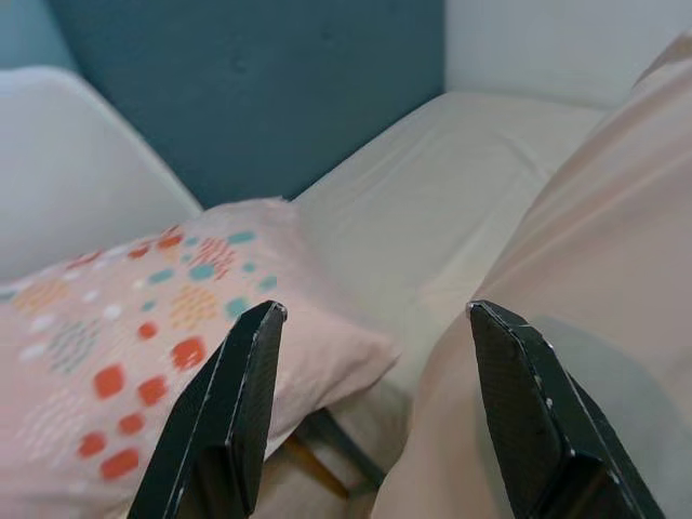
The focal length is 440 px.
- lens-to-surface at column 302, row 134 distance: 89 cm
- depth at the surface at column 116, row 387: 42 cm
- more distant of the surface at column 393, row 393 / the surface at column 297, row 184: the surface at column 297, row 184
- far object the surface at column 456, row 217 vs the surface at column 81, row 319: the surface at column 456, row 217
